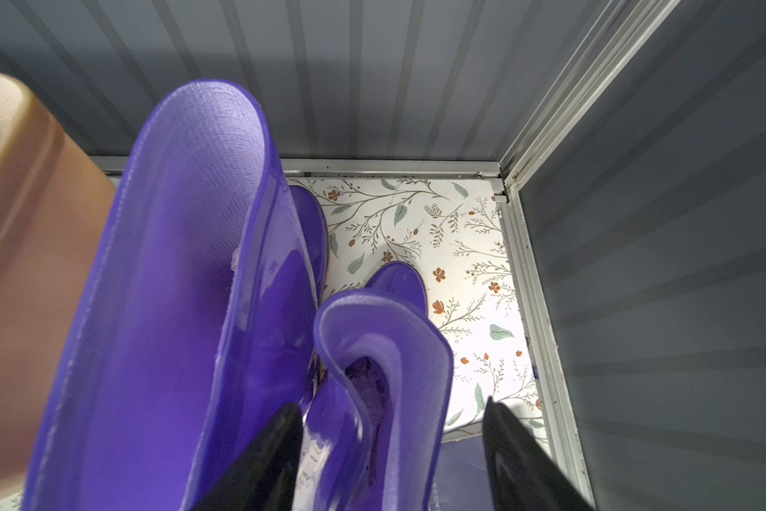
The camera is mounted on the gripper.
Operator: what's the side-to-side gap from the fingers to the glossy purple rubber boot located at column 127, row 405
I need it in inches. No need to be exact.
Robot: left by 4 in
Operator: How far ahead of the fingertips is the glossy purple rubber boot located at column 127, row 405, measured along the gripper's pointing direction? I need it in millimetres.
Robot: approx. 12 mm
